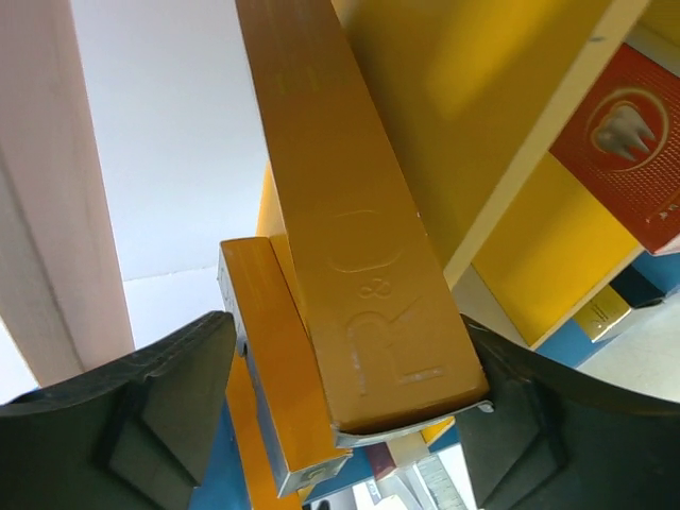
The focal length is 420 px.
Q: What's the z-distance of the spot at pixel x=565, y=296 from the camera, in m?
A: 0.256 m
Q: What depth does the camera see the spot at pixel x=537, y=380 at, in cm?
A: 8.0 cm
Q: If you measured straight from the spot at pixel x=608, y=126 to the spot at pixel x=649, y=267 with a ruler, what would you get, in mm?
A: 206 mm
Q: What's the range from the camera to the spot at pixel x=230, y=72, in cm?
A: 45.2 cm
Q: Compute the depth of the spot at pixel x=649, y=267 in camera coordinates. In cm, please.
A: 33.0 cm
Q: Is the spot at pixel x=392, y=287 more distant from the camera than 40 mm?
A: Yes
